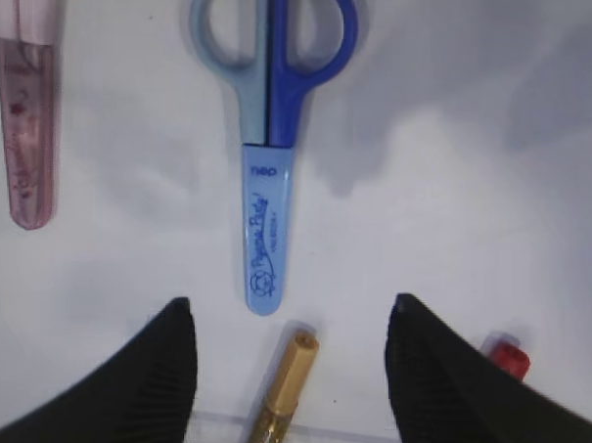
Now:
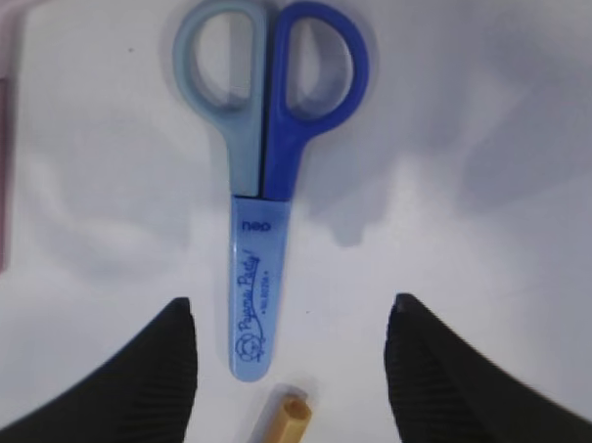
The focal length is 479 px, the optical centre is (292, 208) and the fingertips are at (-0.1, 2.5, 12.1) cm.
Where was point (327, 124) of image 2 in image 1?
[322, 77]
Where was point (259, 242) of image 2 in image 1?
[267, 185]
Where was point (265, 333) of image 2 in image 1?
[275, 271]
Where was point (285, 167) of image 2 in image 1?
[287, 116]
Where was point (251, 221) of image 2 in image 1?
[259, 166]
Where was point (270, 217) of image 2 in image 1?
[276, 162]
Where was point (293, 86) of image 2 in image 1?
[293, 42]
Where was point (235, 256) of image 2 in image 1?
[246, 198]
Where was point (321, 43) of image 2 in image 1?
[317, 3]
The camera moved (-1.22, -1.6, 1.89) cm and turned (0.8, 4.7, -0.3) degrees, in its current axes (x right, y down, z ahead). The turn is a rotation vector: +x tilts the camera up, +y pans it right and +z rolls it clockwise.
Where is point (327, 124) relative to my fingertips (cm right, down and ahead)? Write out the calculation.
Match in image 1: (322, 77)
Lens distortion: small
With the camera's turn undone = (322, 77) rotated by (-0.8, -4.7, 0.3) degrees = (283, 84)
Shift in x = 283 - 327 = -44 px
Pixels from centre = 283 - 292 = -9 px
Depth = (focal length * move right - pixels from centre * move ahead) / shift = (479 * (-1.22) - (-9) * 1.89) / (-44) = (-584.38 - (-17.01)) / (-44) = -567.37 / (-44) = 12.9 cm
Right of the camera = (x - centre x) * depth / focal length = (327 - 292) * 12.9 / 479 = 0.9 cm
Down from the camera = (y - centre y) * depth / focal length = (124 - 208) * 12.9 / 479 = -2.3 cm
From the fingertips = (right, down, depth) - fingertips = (0.9, -2.3, 12.9) - (-0.1, 2.5, 12.1) = (1.0, -4.8, 0.8) cm
Between the fingers? no
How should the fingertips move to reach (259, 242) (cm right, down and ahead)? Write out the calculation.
Match in image 1: (267, 185)
Lens distortion: small
With the camera's turn undone = (267, 185) rotated by (-0.8, -4.7, 0.3) degrees = (227, 191)
Shift in y = 191 - 242 = -51 px
Pixels from centre = 191 - 208 = -17 px
Depth = (focal length * move down - pixels from centre * move ahead) / shift = (479 * (-1.6) - (-17) * 1.89) / (-51) = (-766.4 - (-32.13)) / (-51) = -734.27 / (-51) = 14.4 cm
Right of the camera = (x - centre x) * depth / focal length = (259 - 292) * 14.4 / 479 = -1.0 cm
Down from the camera = (y - centre y) * depth / focal length = (242 - 208) * 14.4 / 479 = 1.0 cm
From the fingertips = (right, down, depth) - fingertips = (-1.0, 1.0, 14.4) - (-0.1, 2.5, 12.1) = (-0.9, -1.5, 2.3) cm
Between the fingers? no
